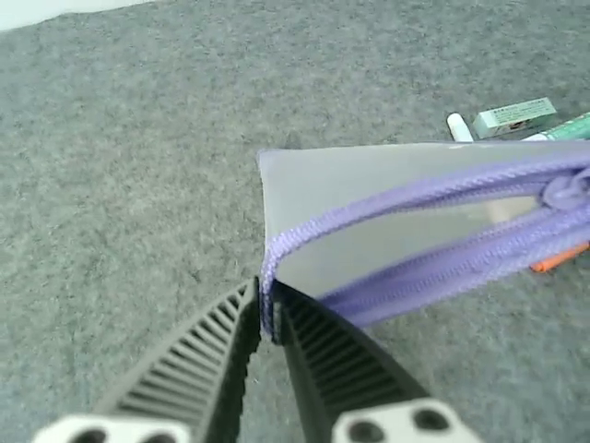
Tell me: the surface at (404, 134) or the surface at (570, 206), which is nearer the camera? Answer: the surface at (570, 206)
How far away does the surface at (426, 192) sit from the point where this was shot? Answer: 11.8 centimeters
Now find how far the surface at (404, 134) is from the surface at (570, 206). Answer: 22.7 centimeters
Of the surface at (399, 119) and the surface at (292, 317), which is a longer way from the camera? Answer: the surface at (399, 119)
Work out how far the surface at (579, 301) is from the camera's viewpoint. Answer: 26.5 centimeters
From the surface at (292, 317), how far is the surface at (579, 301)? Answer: 24.1 centimeters
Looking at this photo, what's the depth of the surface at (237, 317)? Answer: 10.9 centimeters
